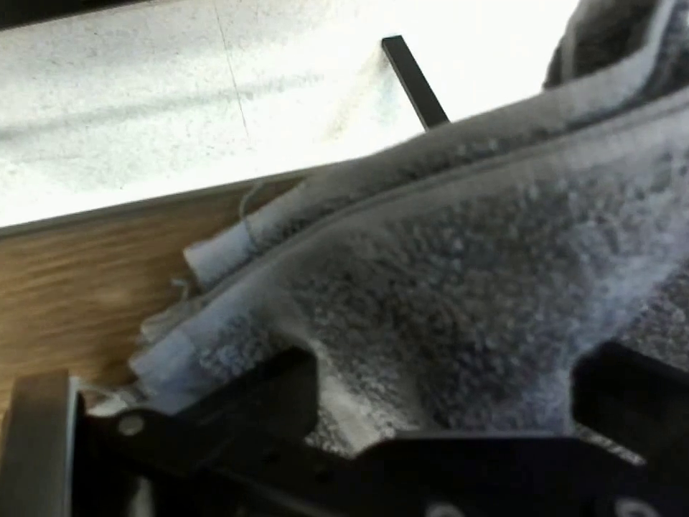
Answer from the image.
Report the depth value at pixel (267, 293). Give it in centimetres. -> 11.8cm
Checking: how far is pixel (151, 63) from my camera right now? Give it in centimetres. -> 76.9cm
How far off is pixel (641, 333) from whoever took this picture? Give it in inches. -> 5.0in
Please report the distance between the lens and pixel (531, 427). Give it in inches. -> 5.1in
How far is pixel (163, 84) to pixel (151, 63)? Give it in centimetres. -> 3.3cm
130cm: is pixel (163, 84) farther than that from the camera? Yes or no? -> no
